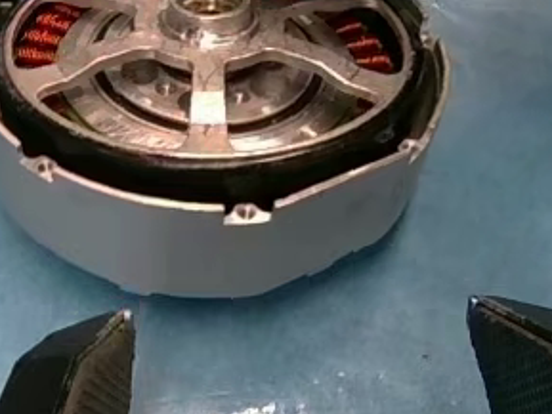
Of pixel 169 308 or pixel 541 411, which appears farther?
pixel 169 308

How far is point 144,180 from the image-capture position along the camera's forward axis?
0.116m

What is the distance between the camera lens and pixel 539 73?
0.680 feet

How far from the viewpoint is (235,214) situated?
11.2 cm

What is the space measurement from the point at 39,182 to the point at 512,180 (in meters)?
0.109

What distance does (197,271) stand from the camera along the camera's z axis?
0.118 metres

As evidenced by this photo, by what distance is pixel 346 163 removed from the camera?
0.124 m

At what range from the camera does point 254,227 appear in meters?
0.112

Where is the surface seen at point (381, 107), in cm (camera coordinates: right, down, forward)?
(1.7, -1.6, 12.6)

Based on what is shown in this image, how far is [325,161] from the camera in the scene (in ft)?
0.397

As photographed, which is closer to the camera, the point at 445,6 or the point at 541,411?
the point at 541,411

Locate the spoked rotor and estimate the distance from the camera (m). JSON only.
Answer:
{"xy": [203, 81], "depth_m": 0.129}

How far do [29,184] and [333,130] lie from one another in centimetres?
4.9

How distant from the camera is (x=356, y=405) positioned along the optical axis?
130mm

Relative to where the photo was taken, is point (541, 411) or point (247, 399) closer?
point (541, 411)

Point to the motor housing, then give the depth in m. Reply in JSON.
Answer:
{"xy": [195, 233], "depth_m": 0.112}

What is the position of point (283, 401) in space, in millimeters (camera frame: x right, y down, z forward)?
(1, 33, 128)

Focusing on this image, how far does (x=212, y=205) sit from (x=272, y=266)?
18 mm

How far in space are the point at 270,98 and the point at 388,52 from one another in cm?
2.7
